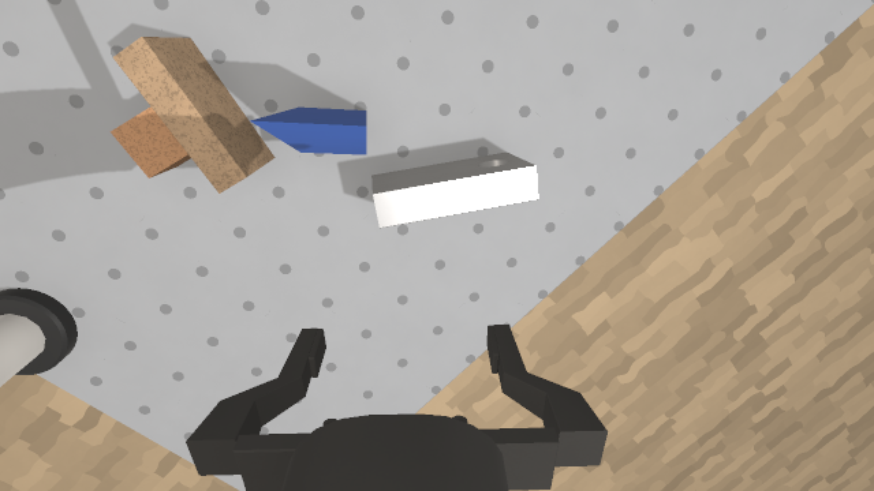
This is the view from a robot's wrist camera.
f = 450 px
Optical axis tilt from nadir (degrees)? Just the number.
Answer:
21
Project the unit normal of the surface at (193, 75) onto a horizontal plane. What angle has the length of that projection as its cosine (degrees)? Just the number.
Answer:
10
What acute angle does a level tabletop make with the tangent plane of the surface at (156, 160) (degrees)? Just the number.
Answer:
0
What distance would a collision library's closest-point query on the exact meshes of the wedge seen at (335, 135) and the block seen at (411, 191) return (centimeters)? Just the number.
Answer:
2.1
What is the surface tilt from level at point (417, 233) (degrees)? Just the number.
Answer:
0
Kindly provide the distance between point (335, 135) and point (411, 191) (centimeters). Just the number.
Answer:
9.5
